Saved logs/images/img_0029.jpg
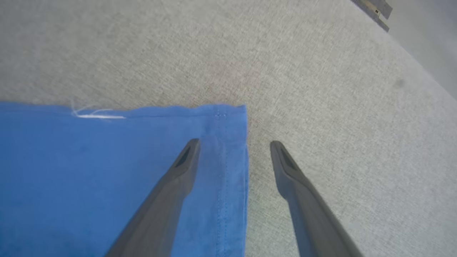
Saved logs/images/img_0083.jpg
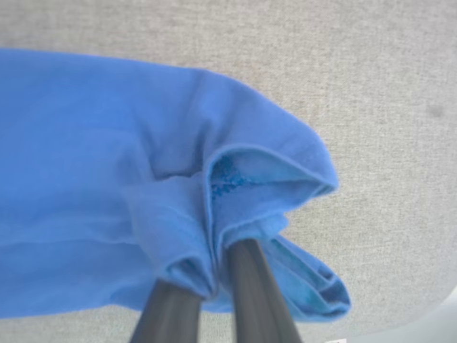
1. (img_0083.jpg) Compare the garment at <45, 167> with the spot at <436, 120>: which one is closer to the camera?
The garment at <45, 167>
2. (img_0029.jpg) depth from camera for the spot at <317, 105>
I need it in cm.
13.3 centimetres
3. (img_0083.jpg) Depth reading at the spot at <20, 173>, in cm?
9.8 centimetres
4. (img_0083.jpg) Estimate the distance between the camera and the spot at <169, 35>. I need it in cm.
11.2 centimetres
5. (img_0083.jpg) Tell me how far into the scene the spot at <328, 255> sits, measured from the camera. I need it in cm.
15.7 centimetres
